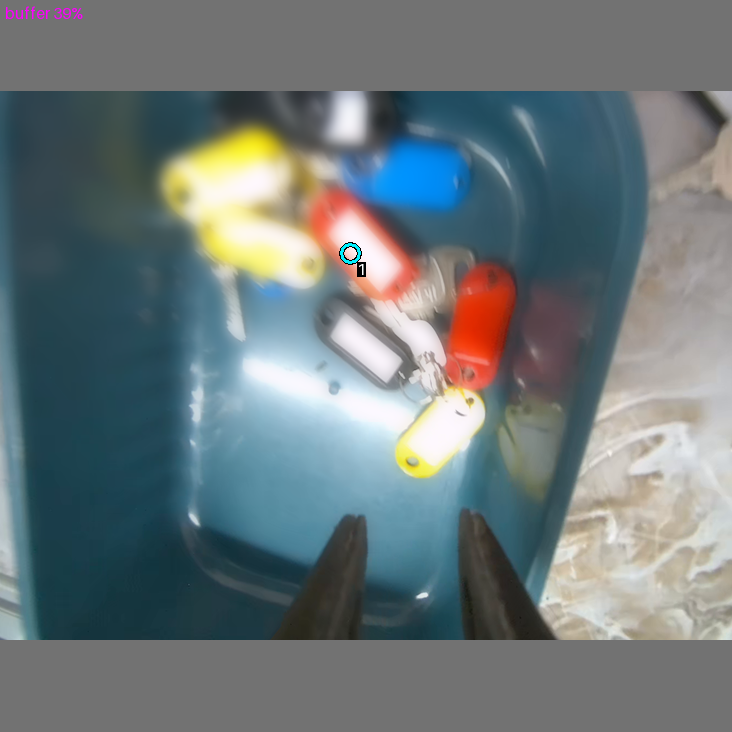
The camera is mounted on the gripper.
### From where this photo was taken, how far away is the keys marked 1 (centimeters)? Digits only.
14

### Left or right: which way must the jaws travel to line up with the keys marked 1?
left

